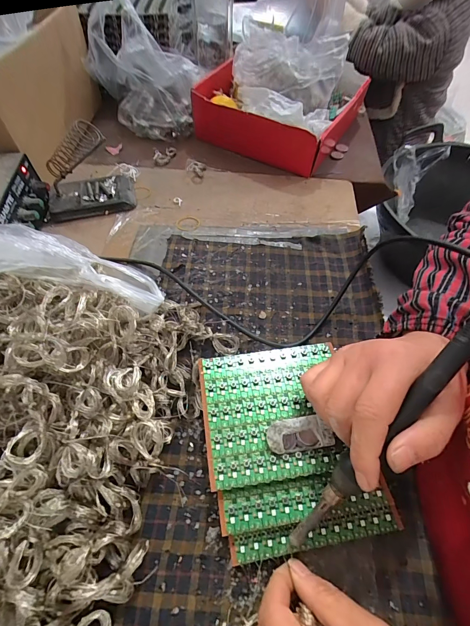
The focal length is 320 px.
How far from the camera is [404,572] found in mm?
226

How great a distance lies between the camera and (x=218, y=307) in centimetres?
34.7

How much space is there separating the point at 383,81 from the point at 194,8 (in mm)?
423

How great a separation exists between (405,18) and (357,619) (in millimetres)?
904

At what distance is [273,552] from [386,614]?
3.28 inches

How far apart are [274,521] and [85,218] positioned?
1.326ft

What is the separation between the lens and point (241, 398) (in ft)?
0.880

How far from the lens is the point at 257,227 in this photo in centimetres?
41.8

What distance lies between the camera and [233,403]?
0.872 feet

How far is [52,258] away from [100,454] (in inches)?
6.24

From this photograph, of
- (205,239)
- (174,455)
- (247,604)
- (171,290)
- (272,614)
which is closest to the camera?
(272,614)

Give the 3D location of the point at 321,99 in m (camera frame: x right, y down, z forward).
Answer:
(0.130, -0.324, 0.477)

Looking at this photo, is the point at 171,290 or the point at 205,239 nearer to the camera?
the point at 171,290

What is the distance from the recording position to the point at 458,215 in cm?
35.1

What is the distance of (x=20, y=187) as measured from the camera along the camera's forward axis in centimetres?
36.6

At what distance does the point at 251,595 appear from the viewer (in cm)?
21.8

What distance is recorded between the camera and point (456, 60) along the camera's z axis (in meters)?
0.654

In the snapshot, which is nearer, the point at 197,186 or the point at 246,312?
the point at 246,312

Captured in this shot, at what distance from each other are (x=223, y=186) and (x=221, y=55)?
317 millimetres

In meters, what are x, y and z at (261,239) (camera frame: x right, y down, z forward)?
(0.033, -0.093, 0.400)

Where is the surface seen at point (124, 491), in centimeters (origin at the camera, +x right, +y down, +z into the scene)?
(-8.3, 13.4, 23.6)

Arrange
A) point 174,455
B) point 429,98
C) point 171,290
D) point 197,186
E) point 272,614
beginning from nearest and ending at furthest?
1. point 272,614
2. point 174,455
3. point 171,290
4. point 197,186
5. point 429,98

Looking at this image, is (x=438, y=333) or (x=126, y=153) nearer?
(x=438, y=333)
